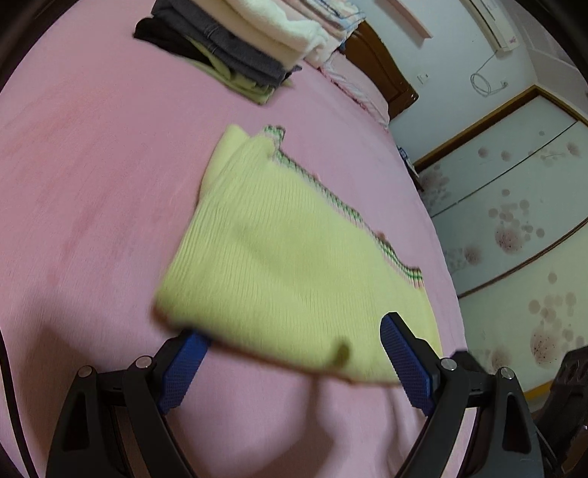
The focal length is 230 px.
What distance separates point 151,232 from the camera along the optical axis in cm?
10.1

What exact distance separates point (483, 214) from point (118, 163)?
181.5 centimetres

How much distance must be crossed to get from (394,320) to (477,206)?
69.67 inches

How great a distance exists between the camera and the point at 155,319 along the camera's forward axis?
0.082 meters

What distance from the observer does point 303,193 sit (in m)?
0.178

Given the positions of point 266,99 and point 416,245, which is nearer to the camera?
point 266,99

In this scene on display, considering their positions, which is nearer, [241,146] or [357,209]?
[241,146]

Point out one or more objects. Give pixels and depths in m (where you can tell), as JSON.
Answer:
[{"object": "yellow sweater", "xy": [295, 261], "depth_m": 0.136}, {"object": "pink bed", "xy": [87, 185]}]

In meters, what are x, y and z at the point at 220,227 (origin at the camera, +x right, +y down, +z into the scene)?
(-0.035, -0.006, 0.106)

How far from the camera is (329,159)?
353 millimetres

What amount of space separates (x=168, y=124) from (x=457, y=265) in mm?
1625

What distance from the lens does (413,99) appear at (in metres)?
1.433

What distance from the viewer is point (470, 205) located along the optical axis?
1.346 m

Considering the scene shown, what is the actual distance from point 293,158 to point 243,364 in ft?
0.777

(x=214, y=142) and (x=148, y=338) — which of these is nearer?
(x=148, y=338)

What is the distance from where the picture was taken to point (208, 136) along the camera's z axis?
0.179 metres

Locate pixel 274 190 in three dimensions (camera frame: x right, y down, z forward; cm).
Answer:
(-1.3, -3.2, 15.2)

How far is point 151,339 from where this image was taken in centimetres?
7.6
